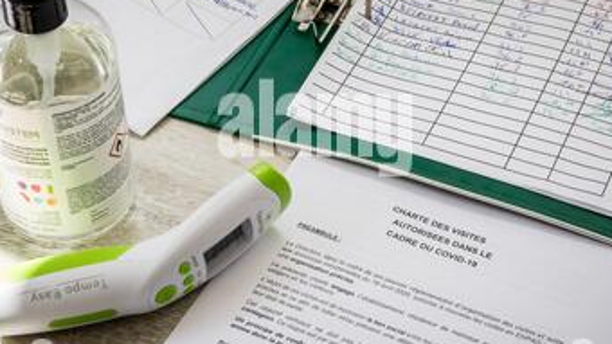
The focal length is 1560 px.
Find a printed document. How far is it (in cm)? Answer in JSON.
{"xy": [409, 307], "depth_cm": 75.2}
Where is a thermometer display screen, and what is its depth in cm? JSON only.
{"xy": [227, 247], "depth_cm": 75.6}
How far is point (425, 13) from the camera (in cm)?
89.9
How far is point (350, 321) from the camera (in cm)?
74.6
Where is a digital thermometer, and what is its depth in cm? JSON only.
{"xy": [137, 265], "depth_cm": 73.3}
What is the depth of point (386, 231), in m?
0.79
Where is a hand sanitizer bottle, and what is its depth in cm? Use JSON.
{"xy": [51, 101], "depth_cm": 72.3}
